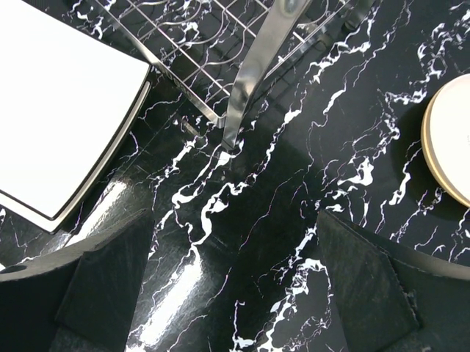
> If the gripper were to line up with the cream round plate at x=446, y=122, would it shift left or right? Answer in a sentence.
Relative to the end effector, the cream round plate at x=446, y=122 falls on the right.
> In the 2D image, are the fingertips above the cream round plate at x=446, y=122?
No.
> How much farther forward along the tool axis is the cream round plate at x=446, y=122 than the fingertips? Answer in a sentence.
Along the tool axis, the cream round plate at x=446, y=122 sits beyond the tool tip by 222 mm.
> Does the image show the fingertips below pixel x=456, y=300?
No.
